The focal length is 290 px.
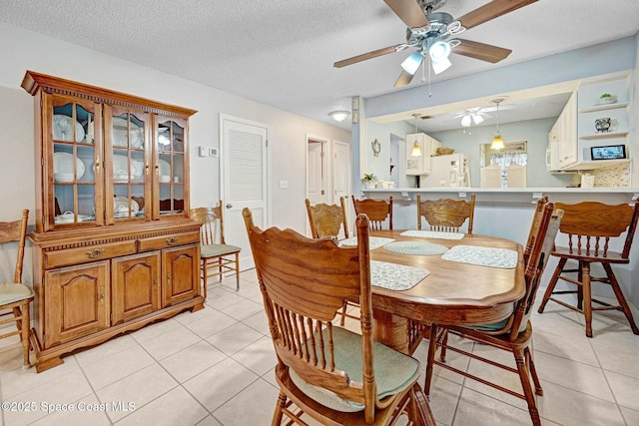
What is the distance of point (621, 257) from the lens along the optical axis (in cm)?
213

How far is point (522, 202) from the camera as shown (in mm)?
2949

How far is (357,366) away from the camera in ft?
3.30

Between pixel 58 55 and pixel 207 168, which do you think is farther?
pixel 207 168

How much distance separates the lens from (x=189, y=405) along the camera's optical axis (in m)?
1.49

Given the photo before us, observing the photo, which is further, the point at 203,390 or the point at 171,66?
the point at 171,66

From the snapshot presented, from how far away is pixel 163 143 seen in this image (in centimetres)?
258

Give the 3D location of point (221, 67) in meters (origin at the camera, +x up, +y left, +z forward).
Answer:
(1.48, 1.00, 2.89)

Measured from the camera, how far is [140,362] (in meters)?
1.86

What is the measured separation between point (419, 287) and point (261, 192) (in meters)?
3.30

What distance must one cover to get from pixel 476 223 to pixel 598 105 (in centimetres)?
149

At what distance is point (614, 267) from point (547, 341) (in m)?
1.21

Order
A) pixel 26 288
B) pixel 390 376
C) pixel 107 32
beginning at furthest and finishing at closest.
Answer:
1. pixel 107 32
2. pixel 26 288
3. pixel 390 376

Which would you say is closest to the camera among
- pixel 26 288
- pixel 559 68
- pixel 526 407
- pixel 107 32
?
pixel 526 407

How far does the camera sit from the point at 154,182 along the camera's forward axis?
8.09 ft

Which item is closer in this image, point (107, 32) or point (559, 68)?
point (107, 32)

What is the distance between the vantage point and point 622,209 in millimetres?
2102

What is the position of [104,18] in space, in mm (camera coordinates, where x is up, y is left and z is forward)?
(1408, 1556, 2066)

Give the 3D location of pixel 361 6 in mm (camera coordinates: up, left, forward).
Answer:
(1415, -291, 1956)

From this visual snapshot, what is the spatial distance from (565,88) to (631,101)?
0.53 meters

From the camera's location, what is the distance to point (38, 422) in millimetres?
1375

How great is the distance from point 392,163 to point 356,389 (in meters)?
6.19

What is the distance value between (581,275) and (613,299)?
1.98 feet
